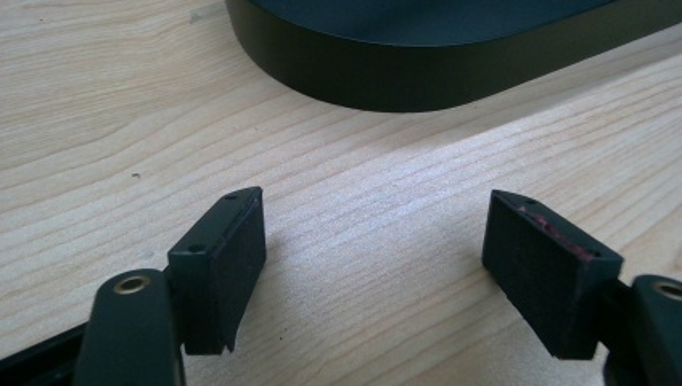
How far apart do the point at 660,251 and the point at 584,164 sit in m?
0.035

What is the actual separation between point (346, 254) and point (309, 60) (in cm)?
6.9

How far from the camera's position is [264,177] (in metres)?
0.123

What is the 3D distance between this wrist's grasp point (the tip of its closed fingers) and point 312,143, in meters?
0.037

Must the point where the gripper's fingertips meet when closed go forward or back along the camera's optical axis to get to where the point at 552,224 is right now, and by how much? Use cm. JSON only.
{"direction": "back", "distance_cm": 4.4}

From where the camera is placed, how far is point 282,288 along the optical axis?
0.344 ft

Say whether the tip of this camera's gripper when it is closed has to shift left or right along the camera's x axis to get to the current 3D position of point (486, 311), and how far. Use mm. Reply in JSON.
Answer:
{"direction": "right", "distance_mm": 33}

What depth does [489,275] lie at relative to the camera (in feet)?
0.353

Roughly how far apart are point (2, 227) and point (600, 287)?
0.535 feet

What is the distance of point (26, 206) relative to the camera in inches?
4.58

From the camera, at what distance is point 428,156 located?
128 millimetres

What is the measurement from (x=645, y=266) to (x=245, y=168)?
133 millimetres

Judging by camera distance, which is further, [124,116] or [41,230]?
[124,116]

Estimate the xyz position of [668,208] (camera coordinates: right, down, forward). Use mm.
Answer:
(110, 5, 117)

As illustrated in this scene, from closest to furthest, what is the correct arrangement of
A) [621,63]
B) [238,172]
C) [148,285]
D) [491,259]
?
[148,285]
[491,259]
[238,172]
[621,63]

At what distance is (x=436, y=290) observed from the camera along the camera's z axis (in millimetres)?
105

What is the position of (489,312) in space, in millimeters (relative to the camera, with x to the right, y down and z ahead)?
(44, 35, 102)

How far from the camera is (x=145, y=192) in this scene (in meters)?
0.120

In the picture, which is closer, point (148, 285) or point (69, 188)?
point (148, 285)

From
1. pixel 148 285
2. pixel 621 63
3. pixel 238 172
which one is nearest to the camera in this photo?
pixel 148 285

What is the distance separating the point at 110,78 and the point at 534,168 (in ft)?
0.568

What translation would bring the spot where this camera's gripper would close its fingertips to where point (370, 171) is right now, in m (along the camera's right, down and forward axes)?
(0.001, -0.015, 0.011)

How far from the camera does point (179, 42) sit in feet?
0.517

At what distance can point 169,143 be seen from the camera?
130mm

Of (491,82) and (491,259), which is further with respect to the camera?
(491,82)

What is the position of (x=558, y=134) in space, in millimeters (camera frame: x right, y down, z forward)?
(83, -23, 133)
